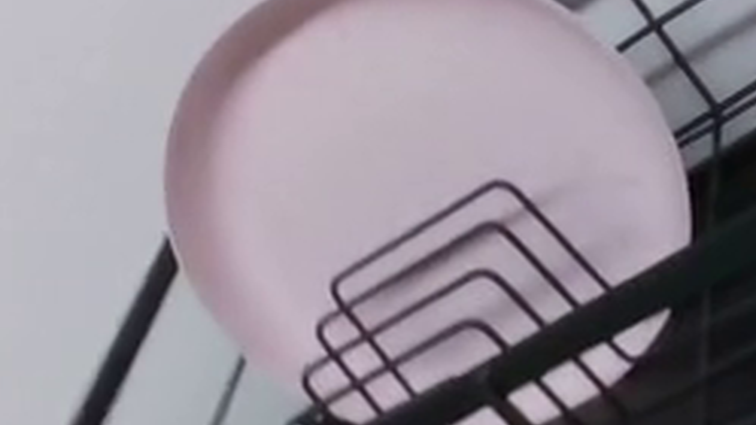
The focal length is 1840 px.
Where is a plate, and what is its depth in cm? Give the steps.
Position in the image: (441, 104)
Edge pixels: (195, 284), (606, 48)
Apparent span = sqrt((606 - 195)^2 + (284 - 48)^2) = 474 px
Physical span: about 17.6 cm
Depth = focal length * physical span / apparent span = 1840 * 17.6 / 474 = 68.3 cm
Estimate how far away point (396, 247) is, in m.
0.672
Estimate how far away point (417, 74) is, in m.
0.643
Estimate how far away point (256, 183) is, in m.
0.676
